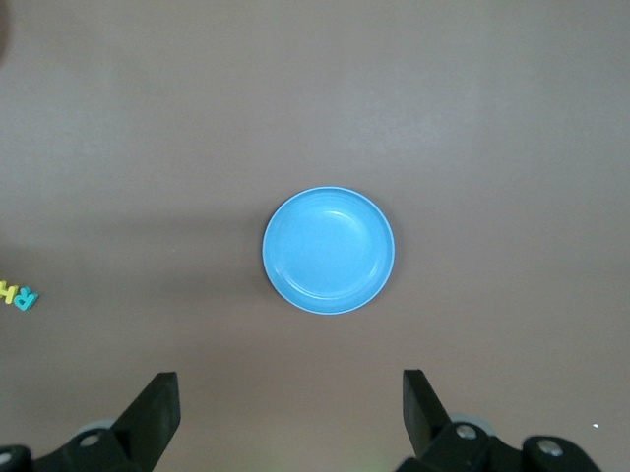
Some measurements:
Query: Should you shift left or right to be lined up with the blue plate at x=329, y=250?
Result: right
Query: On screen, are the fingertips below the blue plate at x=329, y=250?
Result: yes
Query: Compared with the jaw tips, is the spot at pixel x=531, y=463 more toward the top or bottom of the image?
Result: bottom
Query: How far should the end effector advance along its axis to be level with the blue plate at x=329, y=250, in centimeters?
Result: 42.7 cm
